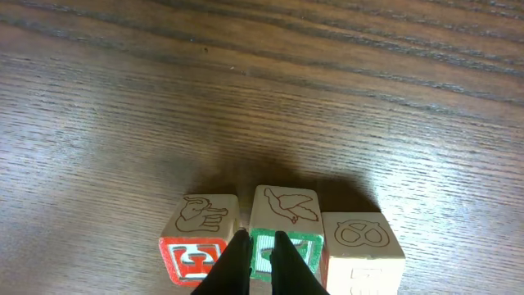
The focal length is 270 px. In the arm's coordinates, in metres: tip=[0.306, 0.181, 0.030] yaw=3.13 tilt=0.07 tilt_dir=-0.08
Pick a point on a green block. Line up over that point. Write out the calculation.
Green block: pixel (285, 215)
Spot straight below the gripper: (262, 218)
Offset right in the picture ≈ 0.010 m
Offset up in the picture ≈ 0.000 m
Picture right, in the arm's axes = (cos(yaw), sin(yaw)) = (cos(3.13), sin(3.13)) = (-1.000, 0.012)
Picture up, in the arm's axes = (-sin(yaw), cos(yaw)) = (-0.012, -1.000)
Move = offset right × picture right + offset up × picture up = 0.010 × (-1.000, 0.012) + 0.000 × (-0.012, -1.000) = (-0.010, 0.000) m
New position = tip + move = (0.306, 0.181) + (-0.010, 0.000) = (0.296, 0.181) m
Length of the move = √((-0.010)² + 0.000²) = 0.010 m
Lined up to begin with (within 0.02 m)? 0.010 < 0.02, so yes
